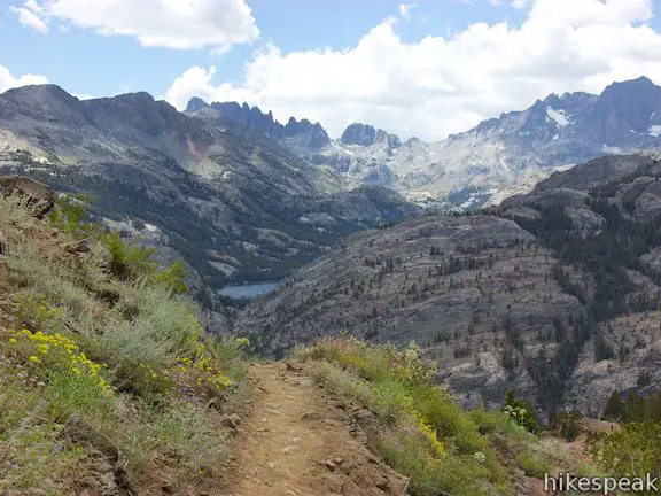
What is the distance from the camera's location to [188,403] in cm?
867

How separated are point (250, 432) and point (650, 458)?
1361cm

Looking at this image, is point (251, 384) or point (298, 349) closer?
point (251, 384)

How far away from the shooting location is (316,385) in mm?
14771

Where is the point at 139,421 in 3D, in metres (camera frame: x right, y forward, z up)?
(-2.54, 7.71, -2.31)

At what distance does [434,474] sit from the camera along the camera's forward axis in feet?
34.7

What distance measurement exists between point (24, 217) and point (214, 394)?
19.0 ft

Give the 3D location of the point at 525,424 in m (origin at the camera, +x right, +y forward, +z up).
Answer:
(12.80, 37.54, -11.59)

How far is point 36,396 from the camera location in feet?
20.0

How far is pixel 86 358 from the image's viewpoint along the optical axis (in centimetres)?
810

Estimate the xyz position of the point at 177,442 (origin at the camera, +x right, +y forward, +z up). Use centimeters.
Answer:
(-202, 764, -257)

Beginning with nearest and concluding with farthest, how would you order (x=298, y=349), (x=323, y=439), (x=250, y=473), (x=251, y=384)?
(x=250, y=473), (x=323, y=439), (x=251, y=384), (x=298, y=349)

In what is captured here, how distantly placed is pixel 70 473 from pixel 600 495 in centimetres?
1375

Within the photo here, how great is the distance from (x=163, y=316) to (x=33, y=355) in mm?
4039

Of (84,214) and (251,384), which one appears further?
(84,214)

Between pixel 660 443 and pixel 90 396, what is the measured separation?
59.3ft

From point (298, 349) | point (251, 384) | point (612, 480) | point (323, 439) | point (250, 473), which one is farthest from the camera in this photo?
point (298, 349)

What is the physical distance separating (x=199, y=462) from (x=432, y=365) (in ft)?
37.9

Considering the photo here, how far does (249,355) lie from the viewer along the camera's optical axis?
18.8 meters

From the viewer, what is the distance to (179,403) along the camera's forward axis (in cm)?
878

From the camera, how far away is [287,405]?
41.2ft

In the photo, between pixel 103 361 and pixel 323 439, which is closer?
pixel 103 361

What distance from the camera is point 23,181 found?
1536cm
